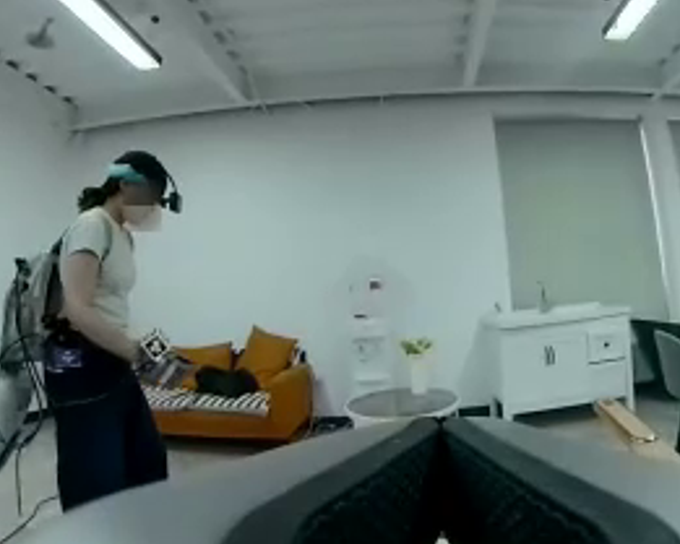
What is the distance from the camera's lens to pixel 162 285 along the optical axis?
335.4cm

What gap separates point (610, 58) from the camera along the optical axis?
7.960ft

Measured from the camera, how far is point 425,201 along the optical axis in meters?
2.997

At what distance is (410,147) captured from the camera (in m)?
3.048

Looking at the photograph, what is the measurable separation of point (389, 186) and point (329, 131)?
70.1cm

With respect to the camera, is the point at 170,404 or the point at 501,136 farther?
the point at 501,136

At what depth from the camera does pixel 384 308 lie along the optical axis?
2.804m

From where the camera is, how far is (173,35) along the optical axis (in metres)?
2.502

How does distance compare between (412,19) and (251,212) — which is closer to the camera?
(412,19)

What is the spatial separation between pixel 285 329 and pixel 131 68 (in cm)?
244.2

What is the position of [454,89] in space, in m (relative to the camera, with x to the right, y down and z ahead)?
(0.875, -1.474, 2.845)

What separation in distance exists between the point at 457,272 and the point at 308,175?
4.681 ft

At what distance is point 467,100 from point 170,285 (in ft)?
9.656

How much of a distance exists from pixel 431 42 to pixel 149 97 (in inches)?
99.08

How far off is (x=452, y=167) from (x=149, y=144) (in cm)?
270.5

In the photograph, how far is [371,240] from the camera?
10.053 ft

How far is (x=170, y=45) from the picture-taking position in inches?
103.35

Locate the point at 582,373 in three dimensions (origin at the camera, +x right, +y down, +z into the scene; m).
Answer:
(1.594, 0.740, 2.305)

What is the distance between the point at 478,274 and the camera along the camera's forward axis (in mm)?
2886

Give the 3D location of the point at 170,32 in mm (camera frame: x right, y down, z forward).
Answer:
(-1260, -1610, 2464)

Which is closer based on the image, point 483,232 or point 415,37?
point 415,37
